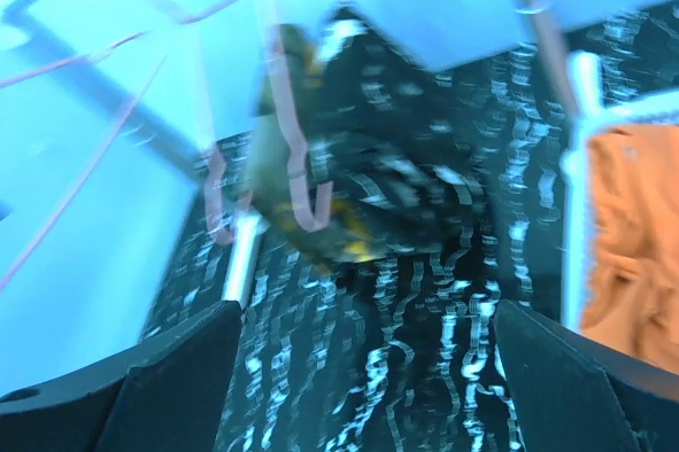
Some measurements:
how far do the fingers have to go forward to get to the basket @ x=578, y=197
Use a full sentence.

Only counting the approach direction, the basket @ x=578, y=197 is forward of the fingertip plane by 0.240 m.

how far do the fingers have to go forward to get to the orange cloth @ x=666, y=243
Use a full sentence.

Only counting the approach direction, the orange cloth @ x=666, y=243 is forward of the fingertip plane by 0.182 m.

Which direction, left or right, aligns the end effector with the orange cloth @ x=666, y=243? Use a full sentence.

With respect to the fingers, the orange cloth @ x=666, y=243 is located on the right.

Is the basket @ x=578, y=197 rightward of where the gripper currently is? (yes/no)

yes

